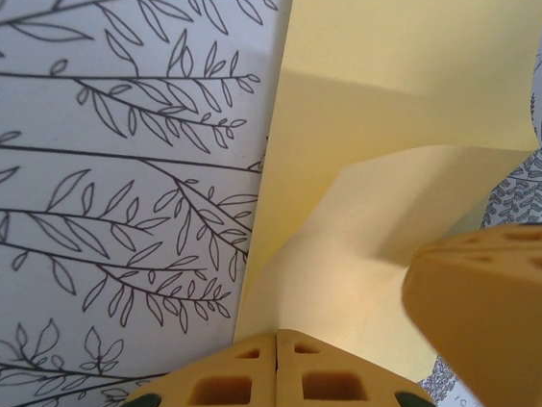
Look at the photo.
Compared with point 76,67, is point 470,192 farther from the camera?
yes

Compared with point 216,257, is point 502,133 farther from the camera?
yes

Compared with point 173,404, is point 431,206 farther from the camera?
yes

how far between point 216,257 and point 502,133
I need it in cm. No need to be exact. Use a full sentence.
Taking depth into account, point 216,257 and point 502,133 are 11 cm apart.

